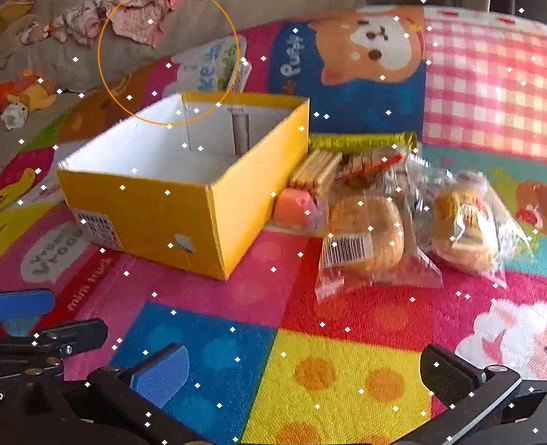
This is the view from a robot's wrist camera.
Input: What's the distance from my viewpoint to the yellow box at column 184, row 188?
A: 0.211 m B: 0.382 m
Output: A
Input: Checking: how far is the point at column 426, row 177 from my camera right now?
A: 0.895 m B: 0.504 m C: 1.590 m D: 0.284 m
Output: D
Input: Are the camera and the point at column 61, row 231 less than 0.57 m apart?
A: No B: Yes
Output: B
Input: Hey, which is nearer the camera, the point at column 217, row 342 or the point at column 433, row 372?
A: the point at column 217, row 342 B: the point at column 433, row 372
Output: B
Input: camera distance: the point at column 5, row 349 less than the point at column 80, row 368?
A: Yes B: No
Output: A
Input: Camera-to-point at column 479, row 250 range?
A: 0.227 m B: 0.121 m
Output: A
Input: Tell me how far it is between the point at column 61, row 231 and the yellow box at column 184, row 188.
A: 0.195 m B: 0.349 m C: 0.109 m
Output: A
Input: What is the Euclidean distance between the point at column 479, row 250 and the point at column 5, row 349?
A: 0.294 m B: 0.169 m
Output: A
